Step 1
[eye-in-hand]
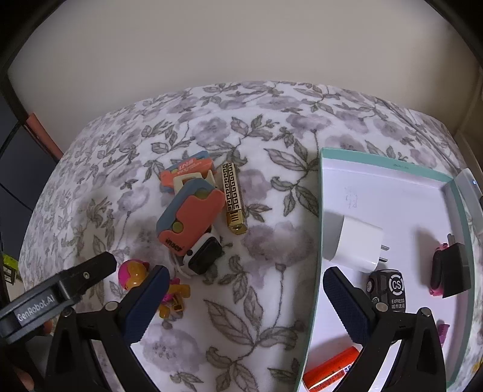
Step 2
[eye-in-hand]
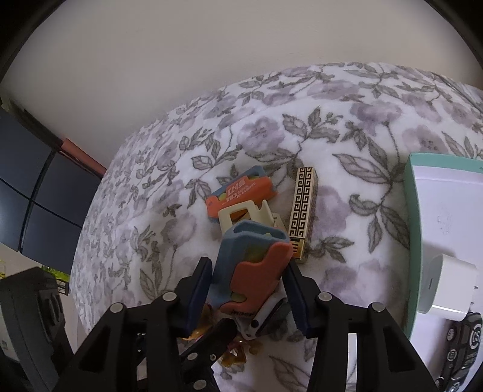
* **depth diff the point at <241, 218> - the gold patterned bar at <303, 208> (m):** 0.021
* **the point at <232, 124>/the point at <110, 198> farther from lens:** point at <110, 198>
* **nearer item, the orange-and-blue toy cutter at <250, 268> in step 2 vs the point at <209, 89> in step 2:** orange-and-blue toy cutter at <250, 268> in step 2
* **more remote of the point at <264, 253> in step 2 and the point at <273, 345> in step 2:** point at <273, 345> in step 2
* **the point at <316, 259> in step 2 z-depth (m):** 0.138
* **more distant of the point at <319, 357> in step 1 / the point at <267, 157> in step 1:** point at <267, 157> in step 1
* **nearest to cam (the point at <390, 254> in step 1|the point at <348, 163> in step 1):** point at <390, 254> in step 1
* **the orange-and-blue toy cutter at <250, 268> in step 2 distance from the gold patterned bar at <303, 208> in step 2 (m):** 0.068
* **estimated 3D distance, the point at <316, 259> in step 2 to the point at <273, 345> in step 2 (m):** 0.081
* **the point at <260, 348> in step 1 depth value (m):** 0.133
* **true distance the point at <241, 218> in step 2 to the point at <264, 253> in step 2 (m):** 0.065
